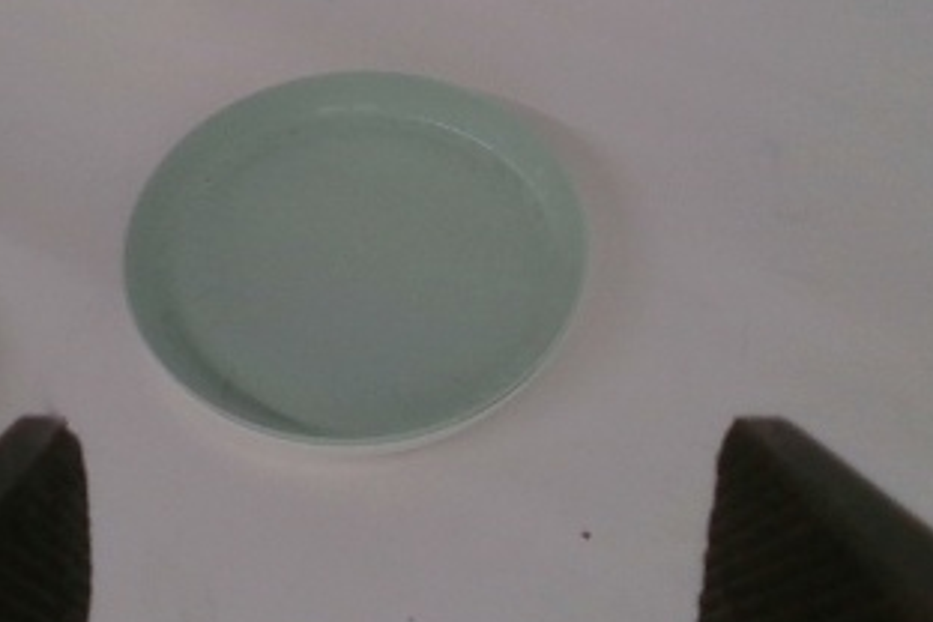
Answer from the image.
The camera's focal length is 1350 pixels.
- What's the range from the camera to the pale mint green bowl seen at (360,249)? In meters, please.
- About 0.553 meters from the camera.
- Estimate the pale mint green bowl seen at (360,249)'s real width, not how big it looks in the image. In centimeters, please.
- Looks like 18.3 centimeters.
